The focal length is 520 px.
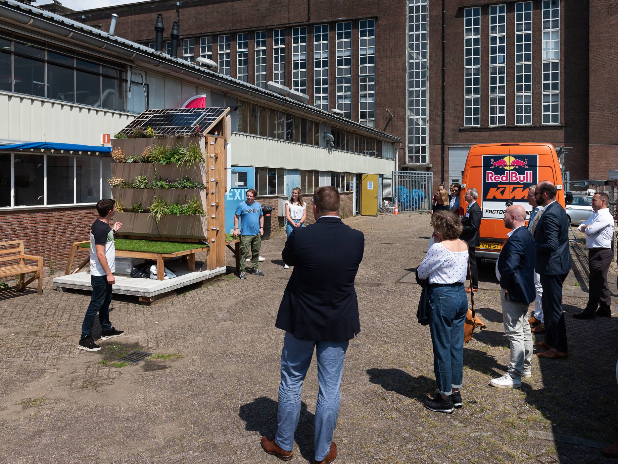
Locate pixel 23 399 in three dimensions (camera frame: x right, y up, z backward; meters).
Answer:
(-2.64, -1.55, -4.87)

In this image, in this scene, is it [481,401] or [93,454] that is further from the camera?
[481,401]

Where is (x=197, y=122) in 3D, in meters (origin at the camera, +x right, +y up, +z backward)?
(-2.17, 2.12, -10.19)

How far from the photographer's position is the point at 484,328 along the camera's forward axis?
23.6ft

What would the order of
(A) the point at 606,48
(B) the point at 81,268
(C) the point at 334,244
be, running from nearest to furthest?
(C) the point at 334,244
(B) the point at 81,268
(A) the point at 606,48

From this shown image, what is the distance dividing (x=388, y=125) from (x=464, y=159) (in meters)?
6.81

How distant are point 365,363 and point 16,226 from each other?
8.48 m

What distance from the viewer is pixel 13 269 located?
8908 millimetres

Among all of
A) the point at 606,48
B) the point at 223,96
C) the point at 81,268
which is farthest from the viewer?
the point at 606,48

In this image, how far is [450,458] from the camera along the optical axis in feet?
12.4

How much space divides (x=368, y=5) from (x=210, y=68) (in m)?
25.1

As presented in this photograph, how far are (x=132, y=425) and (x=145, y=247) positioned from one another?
5528 millimetres

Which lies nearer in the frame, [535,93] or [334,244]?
[334,244]

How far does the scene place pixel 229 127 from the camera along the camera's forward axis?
418 inches

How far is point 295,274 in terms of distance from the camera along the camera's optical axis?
142 inches

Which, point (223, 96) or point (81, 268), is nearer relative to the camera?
point (81, 268)

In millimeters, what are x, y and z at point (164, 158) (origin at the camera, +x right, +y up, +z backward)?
(-2799, 1416, -10113)

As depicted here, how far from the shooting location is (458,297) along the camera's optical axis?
442cm

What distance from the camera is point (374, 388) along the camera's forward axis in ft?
16.6

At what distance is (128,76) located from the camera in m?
13.7

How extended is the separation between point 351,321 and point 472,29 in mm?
43645

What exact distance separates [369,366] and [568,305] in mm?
4705

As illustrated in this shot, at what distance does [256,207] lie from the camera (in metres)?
11.3
